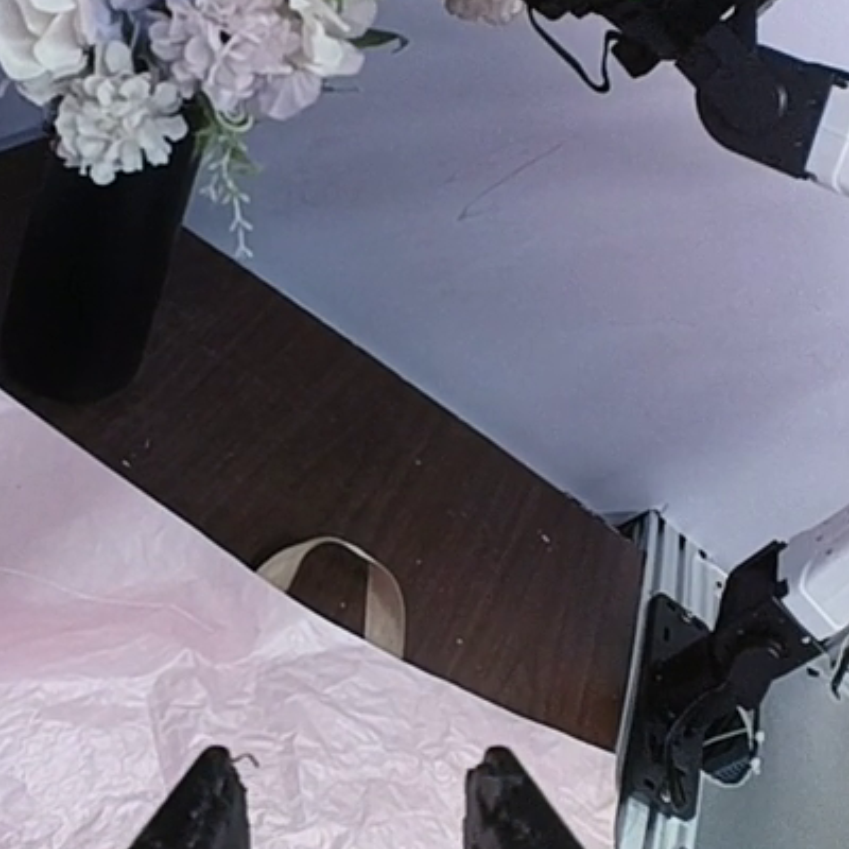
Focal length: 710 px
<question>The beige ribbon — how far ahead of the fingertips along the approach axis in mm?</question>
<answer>291mm</answer>
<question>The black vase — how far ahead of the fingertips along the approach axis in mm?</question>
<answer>312mm</answer>
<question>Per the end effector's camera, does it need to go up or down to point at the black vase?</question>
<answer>up</answer>
